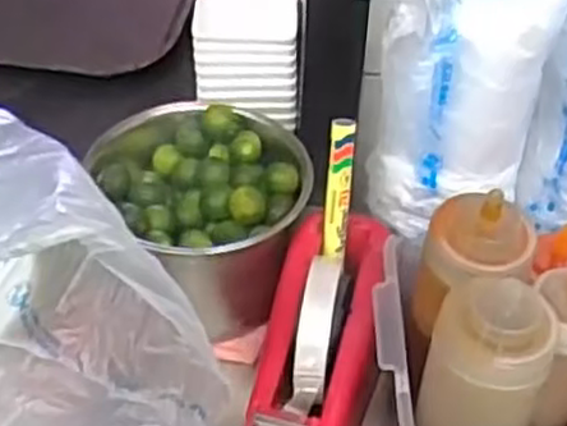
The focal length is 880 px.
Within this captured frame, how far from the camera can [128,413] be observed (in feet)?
1.349

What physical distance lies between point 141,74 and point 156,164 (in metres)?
0.168

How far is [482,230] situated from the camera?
0.498 metres

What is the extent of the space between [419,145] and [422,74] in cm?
4.8

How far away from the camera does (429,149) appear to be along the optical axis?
557mm

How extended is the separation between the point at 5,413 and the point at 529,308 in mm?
260

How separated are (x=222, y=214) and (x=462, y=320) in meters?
0.216

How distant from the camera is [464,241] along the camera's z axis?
50.5 cm

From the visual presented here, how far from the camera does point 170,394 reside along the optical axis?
394 millimetres

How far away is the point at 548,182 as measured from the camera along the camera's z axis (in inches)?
23.58

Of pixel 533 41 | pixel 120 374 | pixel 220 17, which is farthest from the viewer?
pixel 220 17

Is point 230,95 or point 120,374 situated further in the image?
point 230,95

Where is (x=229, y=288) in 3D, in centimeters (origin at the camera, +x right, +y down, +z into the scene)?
(-3.8, 5.2, 61.5)

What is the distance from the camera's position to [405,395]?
48.1 centimetres

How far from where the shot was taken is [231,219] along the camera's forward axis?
0.613 m

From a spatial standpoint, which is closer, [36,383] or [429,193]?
[36,383]

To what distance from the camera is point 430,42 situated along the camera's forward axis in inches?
20.63

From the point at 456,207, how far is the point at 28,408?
0.254 metres

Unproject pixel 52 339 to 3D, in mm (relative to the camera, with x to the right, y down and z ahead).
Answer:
(-105, 58, 405)

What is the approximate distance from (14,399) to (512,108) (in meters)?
0.328

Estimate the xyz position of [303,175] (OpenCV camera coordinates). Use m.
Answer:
(0.014, -0.026, 0.622)

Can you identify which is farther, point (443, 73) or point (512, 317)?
point (443, 73)

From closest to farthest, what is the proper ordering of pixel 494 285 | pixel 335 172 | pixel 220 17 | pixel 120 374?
pixel 120 374 < pixel 494 285 < pixel 335 172 < pixel 220 17
